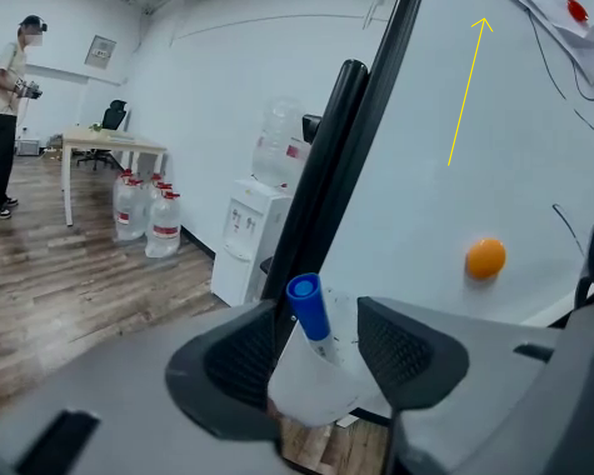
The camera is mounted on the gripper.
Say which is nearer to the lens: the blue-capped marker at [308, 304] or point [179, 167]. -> the blue-capped marker at [308, 304]
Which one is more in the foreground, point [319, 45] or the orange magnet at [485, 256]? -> the orange magnet at [485, 256]
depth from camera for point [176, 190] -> about 170.6 cm
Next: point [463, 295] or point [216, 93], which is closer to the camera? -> point [463, 295]
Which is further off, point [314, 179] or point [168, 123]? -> point [168, 123]
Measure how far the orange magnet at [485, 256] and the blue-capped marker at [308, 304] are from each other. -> about 12.2 cm
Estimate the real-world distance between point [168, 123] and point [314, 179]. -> about 239.5 cm
